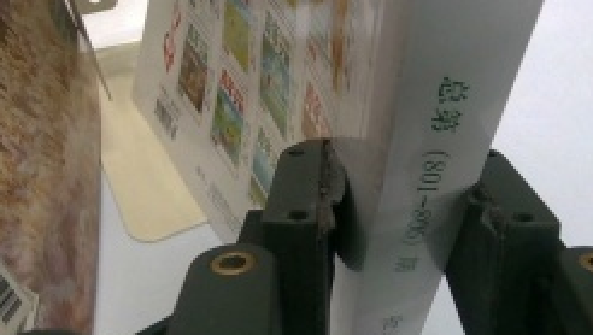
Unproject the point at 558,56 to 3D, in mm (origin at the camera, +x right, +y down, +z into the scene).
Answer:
(150, -64, 287)

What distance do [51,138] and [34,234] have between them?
0.141 feet

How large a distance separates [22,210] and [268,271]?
0.396 feet

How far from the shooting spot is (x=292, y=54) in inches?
4.66

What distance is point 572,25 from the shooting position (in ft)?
1.016

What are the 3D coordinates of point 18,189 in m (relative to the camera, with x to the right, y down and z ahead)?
(-0.083, 0.007, 0.167)

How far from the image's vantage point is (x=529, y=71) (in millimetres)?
277

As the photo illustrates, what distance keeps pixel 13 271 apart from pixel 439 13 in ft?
0.456

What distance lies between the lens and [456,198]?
8.5 centimetres

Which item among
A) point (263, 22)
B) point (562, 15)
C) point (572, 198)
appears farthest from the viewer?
point (562, 15)

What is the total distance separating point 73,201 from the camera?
7.76 inches

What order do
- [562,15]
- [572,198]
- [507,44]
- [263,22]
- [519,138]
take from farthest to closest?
[562,15] > [519,138] > [572,198] > [263,22] > [507,44]

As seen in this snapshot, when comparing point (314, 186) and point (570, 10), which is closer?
point (314, 186)

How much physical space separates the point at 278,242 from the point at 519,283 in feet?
0.122

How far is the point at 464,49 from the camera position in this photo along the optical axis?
6.8cm

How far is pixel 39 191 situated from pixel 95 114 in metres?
0.076

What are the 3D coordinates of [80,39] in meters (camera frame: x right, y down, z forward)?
(-0.099, -0.059, 0.257)

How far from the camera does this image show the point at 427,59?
6.9 cm

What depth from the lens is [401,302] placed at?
0.097 m

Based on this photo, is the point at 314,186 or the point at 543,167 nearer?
the point at 314,186

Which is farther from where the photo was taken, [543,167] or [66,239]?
[543,167]

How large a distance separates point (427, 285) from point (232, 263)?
0.040 meters

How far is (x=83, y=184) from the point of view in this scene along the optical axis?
0.684 feet
